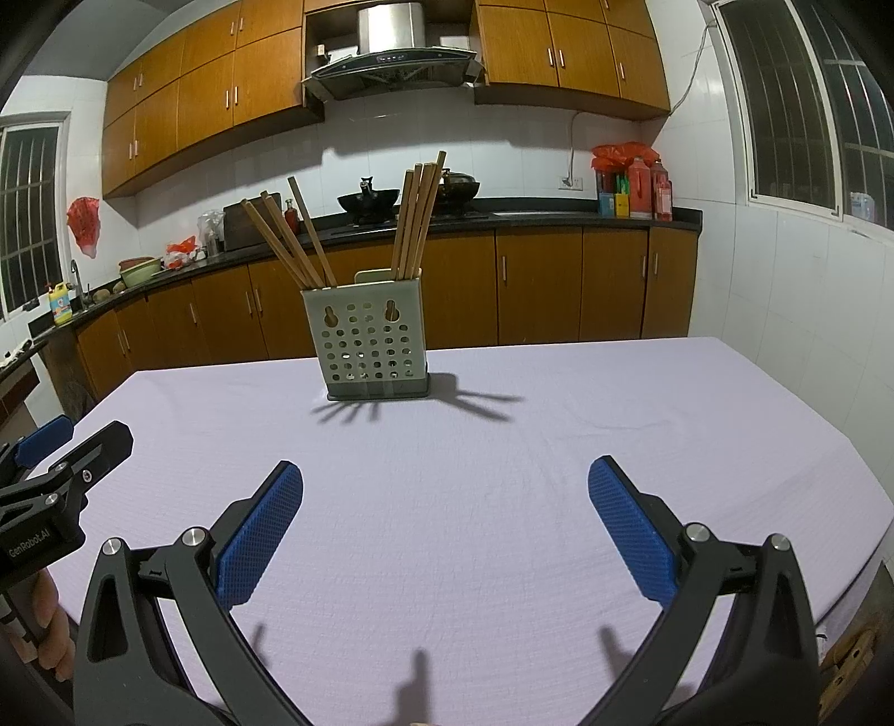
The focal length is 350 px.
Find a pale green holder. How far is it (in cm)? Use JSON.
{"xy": [367, 329], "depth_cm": 38.0}
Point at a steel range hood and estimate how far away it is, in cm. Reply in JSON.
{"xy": [358, 76], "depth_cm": 124.0}
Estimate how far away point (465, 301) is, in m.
1.549
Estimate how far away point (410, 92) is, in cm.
156.1
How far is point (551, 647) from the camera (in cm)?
14.4
